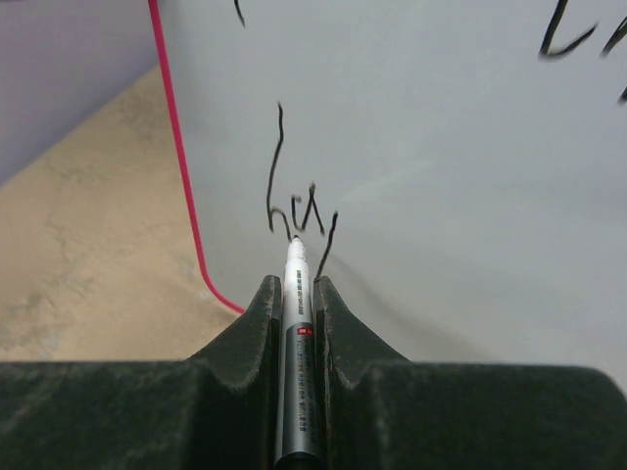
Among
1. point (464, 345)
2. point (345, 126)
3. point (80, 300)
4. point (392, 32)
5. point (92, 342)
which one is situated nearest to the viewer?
point (392, 32)

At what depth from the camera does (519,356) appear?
0.187 metres

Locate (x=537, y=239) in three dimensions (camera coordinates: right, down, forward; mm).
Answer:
(82, 2, 157)

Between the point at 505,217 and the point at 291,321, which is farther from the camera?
the point at 505,217

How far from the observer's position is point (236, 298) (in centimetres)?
29.8

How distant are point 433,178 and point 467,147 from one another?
19mm

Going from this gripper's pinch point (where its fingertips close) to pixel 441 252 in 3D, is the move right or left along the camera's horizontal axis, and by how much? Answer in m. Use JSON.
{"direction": "right", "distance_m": 0.060}

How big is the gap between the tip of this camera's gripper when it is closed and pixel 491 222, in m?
0.082

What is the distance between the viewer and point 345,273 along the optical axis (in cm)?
22.4

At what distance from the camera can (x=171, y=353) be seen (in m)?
0.310

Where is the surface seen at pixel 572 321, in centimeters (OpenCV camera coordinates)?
(10.0, 3.4, 16.5)

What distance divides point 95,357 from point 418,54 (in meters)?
0.307

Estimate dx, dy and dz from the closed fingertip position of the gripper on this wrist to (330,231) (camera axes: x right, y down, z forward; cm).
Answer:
(1.4, -3.0, 6.8)

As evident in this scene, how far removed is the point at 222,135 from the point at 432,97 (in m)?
0.116

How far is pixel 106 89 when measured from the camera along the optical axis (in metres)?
0.563

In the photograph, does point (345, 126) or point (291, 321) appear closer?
point (291, 321)

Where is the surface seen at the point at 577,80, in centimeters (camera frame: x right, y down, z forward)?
(7.8, -4.6, 12.7)

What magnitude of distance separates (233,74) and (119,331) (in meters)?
0.230

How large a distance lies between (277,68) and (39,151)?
0.466 metres

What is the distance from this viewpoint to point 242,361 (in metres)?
0.082

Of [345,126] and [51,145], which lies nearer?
[345,126]

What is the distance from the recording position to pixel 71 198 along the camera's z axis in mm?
441

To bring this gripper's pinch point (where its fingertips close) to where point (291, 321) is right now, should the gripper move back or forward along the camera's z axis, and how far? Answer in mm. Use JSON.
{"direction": "back", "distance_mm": 38}

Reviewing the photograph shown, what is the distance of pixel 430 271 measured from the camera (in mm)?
192

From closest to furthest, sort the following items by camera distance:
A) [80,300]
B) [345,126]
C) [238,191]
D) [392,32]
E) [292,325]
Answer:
1. [292,325]
2. [392,32]
3. [345,126]
4. [238,191]
5. [80,300]

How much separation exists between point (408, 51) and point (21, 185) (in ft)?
1.584

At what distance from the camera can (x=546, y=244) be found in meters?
0.157
